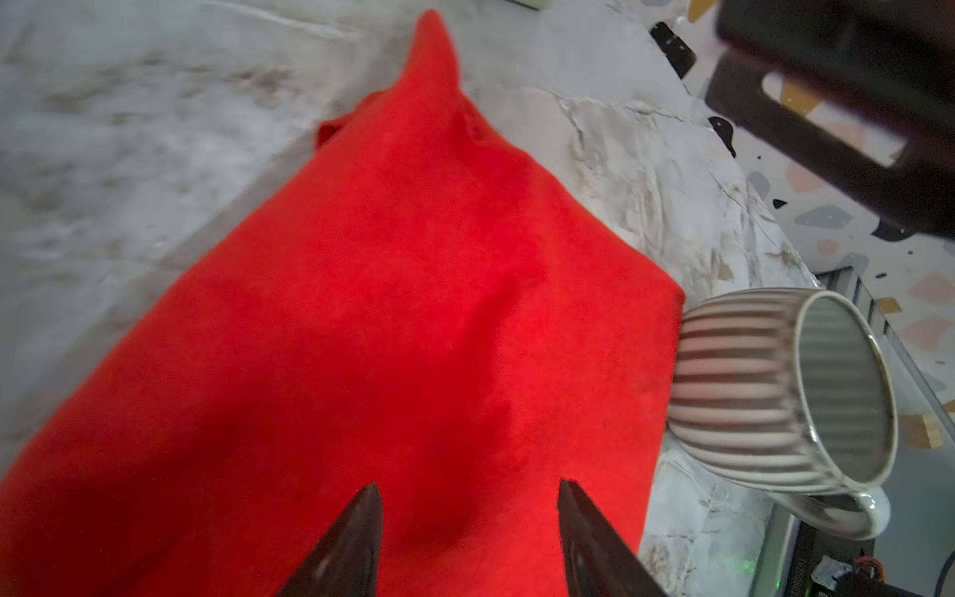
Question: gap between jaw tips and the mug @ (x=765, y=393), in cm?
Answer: About 14.7 centimetres straight-line.

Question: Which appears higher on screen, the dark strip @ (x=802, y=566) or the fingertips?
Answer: In the image, the fingertips appear higher than the dark strip @ (x=802, y=566).

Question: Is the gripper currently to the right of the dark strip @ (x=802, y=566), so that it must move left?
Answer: no

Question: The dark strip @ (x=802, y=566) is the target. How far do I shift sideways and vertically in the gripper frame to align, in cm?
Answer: It's 22.8 centimetres right and 15.9 centimetres down.

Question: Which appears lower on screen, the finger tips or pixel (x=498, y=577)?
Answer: Pixel (x=498, y=577) is lower in the shot.

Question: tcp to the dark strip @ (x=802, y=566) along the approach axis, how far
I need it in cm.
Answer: It's 6.7 centimetres.

